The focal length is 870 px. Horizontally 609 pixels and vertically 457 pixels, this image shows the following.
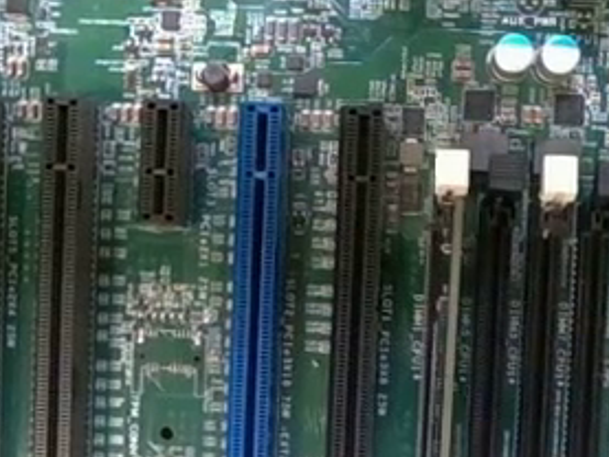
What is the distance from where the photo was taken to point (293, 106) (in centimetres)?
18.9

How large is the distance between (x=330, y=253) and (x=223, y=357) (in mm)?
32

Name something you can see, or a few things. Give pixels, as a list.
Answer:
- ram (443, 447)

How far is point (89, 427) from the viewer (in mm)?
188

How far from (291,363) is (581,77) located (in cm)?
8.6

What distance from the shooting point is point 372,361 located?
0.179 m

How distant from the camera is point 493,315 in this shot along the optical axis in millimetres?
178

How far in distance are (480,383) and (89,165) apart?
9.4 cm

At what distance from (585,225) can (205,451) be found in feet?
0.307

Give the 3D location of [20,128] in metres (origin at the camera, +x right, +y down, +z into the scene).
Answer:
(-0.061, -0.021, 0.194)

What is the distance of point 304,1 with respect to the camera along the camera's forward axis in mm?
190

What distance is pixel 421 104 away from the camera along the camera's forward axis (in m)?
0.185

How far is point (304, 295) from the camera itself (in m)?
0.185

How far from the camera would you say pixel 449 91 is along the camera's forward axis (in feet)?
0.607

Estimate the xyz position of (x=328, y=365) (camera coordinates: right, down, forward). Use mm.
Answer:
(5, 29, 183)
